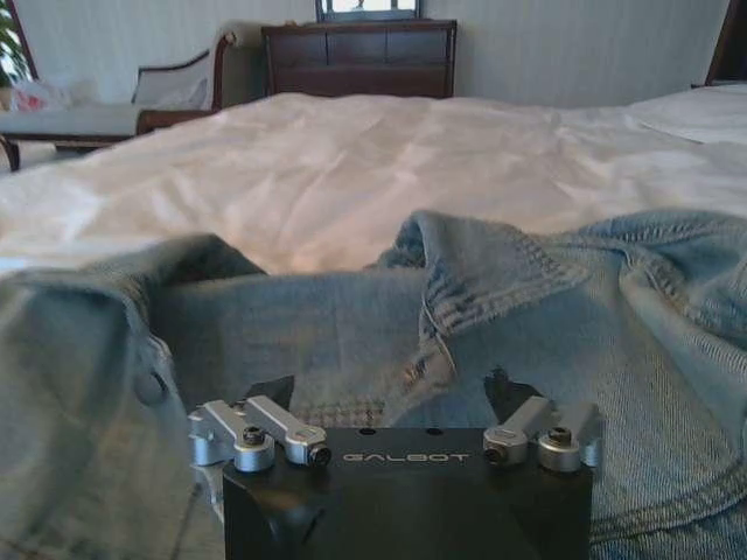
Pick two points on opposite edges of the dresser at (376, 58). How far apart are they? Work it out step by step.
Physical span: about 112.9 cm
Opposite edges: (267, 58), (453, 58)
Span in pixels = 453 - 267 = 186 px
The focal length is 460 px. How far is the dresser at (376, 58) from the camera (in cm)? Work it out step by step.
Depth = focal length * physical span / span in pixels = 460 * 112.9 / 186 = 279.2 cm
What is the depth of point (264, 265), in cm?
40.8
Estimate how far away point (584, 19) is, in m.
2.830
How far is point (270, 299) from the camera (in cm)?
25.8
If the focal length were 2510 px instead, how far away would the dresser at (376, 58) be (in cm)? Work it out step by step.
Depth = focal length * physical span / span in pixels = 2510 * 112.9 / 186 = 1523.5 cm
